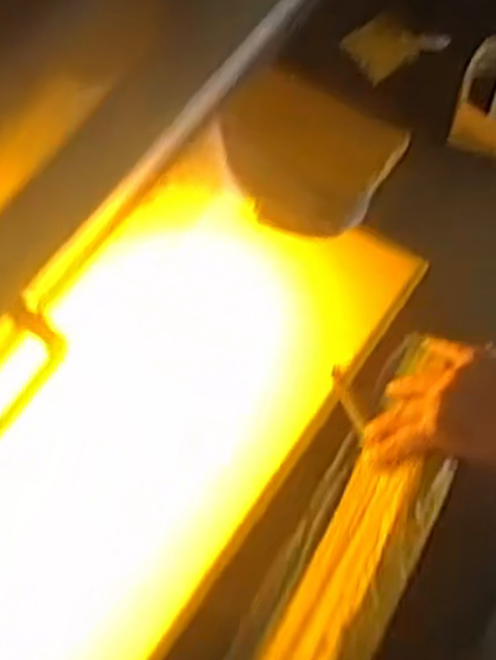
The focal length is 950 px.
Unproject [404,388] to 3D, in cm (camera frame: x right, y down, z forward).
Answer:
(13.3, 4.6, 84.5)

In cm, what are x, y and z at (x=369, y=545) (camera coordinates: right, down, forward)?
(9.5, 16.6, 80.4)

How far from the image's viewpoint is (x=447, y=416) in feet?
2.475

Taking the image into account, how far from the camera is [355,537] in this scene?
0.816m

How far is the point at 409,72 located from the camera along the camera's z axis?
110.0 centimetres

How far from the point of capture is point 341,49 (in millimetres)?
1121

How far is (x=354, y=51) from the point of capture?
109.2 cm

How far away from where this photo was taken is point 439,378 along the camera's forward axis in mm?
809

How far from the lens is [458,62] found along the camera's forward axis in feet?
3.596

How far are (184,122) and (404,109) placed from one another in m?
0.377

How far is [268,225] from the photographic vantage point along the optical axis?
1.005m

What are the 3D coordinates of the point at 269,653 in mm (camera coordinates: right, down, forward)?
(16, 251, 813)

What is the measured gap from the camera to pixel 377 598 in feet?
2.429
